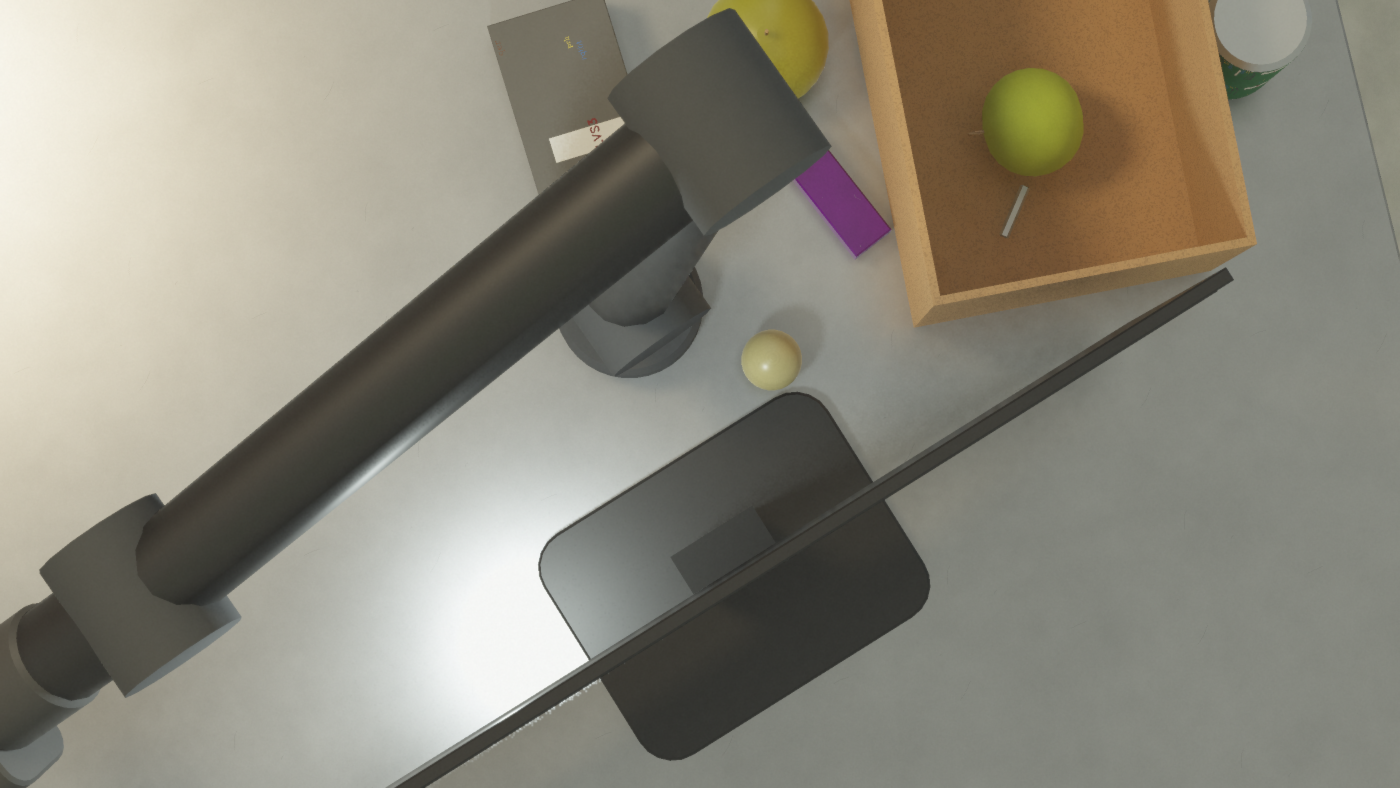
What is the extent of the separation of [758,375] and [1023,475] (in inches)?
7.46

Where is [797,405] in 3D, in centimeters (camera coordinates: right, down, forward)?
(6.4, 0.8, 202.5)

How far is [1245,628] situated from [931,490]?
0.225 m

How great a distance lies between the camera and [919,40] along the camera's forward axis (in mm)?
2045

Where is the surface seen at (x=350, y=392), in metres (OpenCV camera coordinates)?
(-0.174, -0.001, 1.536)

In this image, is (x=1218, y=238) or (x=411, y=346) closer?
(x=411, y=346)

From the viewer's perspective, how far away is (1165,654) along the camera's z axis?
202.6cm

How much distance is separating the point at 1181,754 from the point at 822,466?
302mm

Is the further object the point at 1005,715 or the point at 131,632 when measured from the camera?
the point at 1005,715

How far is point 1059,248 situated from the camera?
2038 millimetres

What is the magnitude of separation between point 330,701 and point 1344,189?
75.0 centimetres

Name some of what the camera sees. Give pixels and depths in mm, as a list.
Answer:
- box (560, 82): 2003 mm
- monitor (774, 614): 2017 mm

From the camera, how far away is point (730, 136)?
1434mm

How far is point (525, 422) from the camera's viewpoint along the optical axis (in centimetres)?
203.4

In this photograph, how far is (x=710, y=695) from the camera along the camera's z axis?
2014mm

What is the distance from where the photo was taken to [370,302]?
203.8 centimetres

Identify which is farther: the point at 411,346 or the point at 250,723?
the point at 250,723

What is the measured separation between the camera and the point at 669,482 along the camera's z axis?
202.2cm
